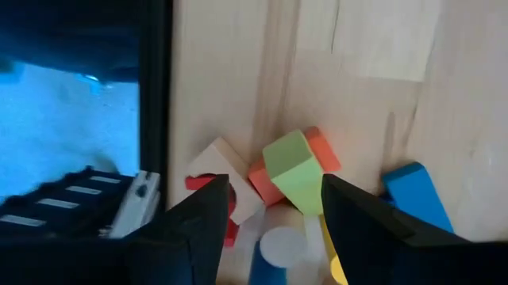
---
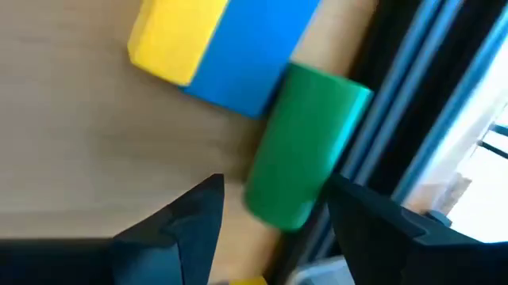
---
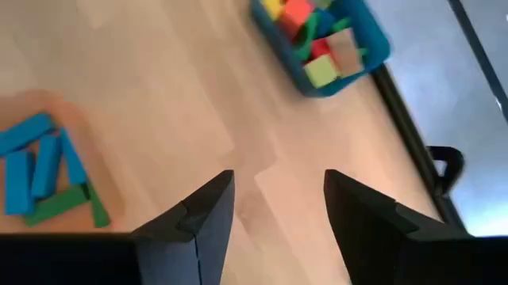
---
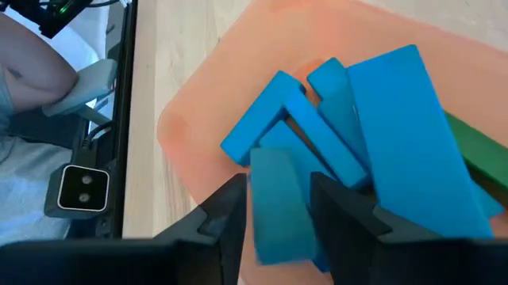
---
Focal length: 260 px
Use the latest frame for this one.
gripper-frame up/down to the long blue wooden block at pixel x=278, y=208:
Down: 0.5 centimetres
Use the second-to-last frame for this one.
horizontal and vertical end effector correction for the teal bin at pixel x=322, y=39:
Right: 8.7 centimetres / up: 6.2 centimetres
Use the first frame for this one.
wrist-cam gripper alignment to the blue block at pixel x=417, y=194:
Right: 11.4 centimetres / down: 5.0 centimetres
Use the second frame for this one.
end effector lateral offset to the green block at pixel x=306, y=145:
Right: 0.9 centimetres
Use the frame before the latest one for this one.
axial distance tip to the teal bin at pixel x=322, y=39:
28.8 centimetres
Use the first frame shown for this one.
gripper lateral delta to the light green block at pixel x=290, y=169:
Right: 1.3 centimetres
